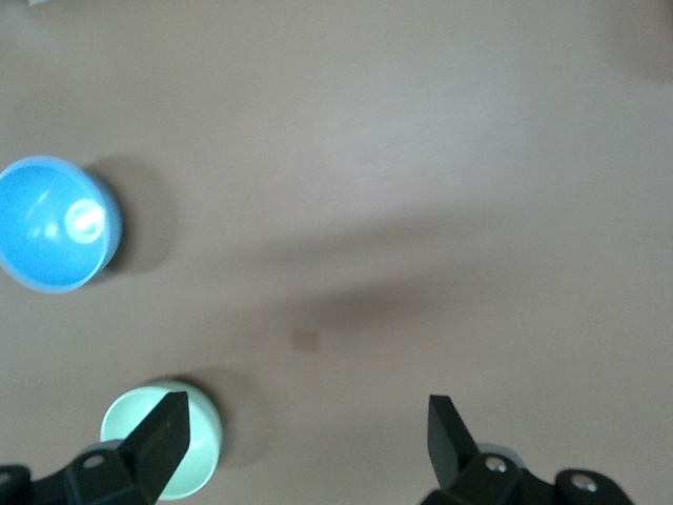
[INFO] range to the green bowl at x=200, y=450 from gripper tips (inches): 15.0
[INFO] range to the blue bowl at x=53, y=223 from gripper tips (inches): 16.5
